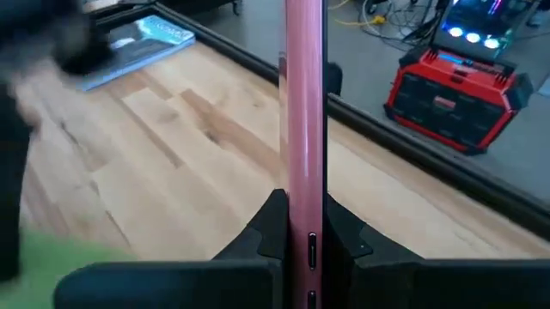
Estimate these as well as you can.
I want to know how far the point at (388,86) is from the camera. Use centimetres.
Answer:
~199.5 cm
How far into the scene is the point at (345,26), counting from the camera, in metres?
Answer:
~2.662 m
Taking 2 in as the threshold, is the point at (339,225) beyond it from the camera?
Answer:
yes
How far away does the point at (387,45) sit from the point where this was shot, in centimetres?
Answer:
~241.9 cm
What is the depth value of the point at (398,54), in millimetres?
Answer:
~2315 mm
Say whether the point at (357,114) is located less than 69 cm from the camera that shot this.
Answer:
yes
